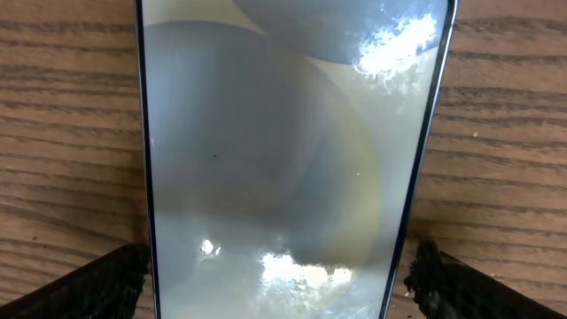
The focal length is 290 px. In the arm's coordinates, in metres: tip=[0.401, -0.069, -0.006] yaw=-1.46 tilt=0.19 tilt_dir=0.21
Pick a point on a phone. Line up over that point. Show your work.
Phone: at (290, 83)
Spot straight below the gripper: (281, 262)
Offset right in the picture ≈ 0.001 m
Offset up in the picture ≈ 0.057 m
Picture right, in the arm's axes = (cos(yaw), sin(yaw)) = (cos(-1.46), sin(-1.46)) = (0.111, -0.994)
Picture up, in the arm's axes = (-sin(yaw), cos(yaw)) = (0.994, 0.111)
Move = offset right × picture right + offset up × picture up = 0.001 × (0.111, -0.994) + 0.057 × (0.994, 0.111) = (0.057, 0.005) m
New position = tip + move = (0.401, -0.069) + (0.057, 0.005) = (0.458, -0.064) m
Length of the move = √(0.057² + 0.005²) = 0.057 m
Lined up before moving (within 0.02 m)? 0.057 ≥ 0.02, so no
